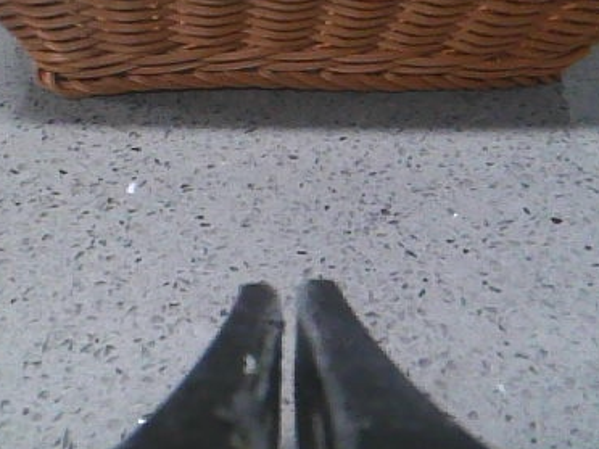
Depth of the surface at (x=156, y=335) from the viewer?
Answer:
17.7 centimetres
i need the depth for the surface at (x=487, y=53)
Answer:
23.9 centimetres
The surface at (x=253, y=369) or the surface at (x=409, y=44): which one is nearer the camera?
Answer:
the surface at (x=253, y=369)
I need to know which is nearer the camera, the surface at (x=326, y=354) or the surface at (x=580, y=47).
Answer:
the surface at (x=326, y=354)
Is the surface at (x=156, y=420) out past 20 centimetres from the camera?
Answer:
no
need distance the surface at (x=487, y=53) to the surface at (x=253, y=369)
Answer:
17.9 centimetres
